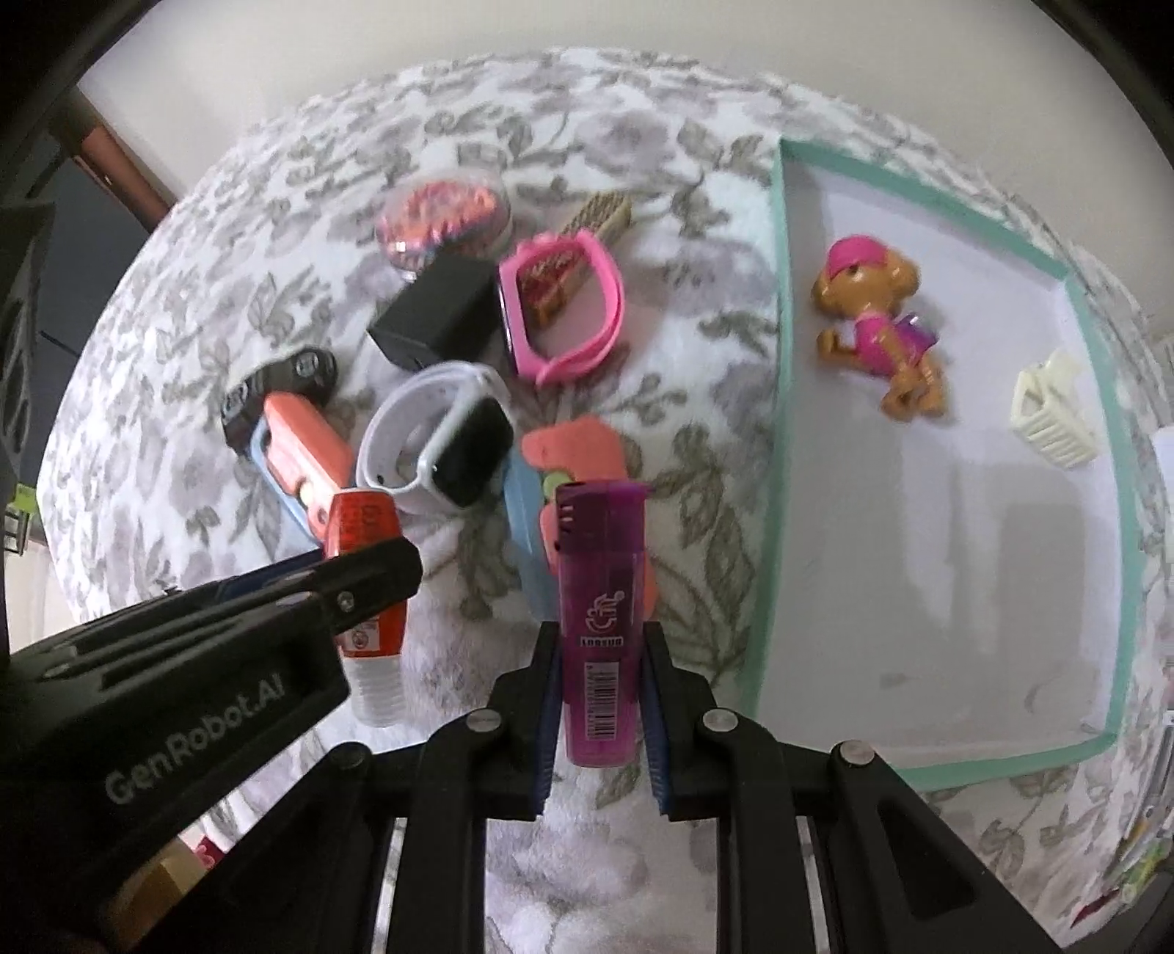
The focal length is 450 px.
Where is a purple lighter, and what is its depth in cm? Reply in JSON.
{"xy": [601, 514], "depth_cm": 9.4}
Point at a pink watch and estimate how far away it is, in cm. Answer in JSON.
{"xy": [588, 356], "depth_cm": 16.2}
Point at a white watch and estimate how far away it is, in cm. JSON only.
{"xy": [470, 442], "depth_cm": 14.3}
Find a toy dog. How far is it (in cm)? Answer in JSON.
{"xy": [866, 279], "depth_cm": 13.5}
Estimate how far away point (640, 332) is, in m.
0.175
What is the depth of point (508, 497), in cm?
14.8
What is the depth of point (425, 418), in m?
0.166
